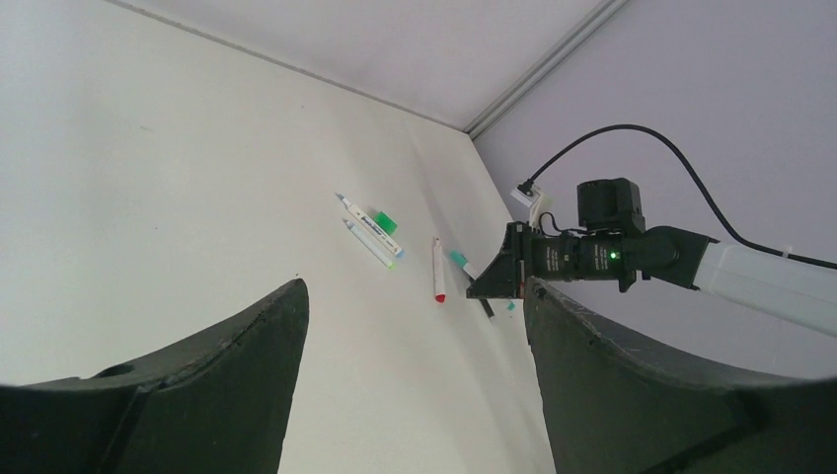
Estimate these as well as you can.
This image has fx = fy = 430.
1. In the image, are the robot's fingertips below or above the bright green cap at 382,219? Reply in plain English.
The robot's fingertips appear below the bright green cap at 382,219 in the image.
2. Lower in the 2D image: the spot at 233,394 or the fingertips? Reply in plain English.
In the 2D image, the spot at 233,394 appears lower than the fingertips.
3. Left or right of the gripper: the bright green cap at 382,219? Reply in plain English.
Left, as far as I can tell.
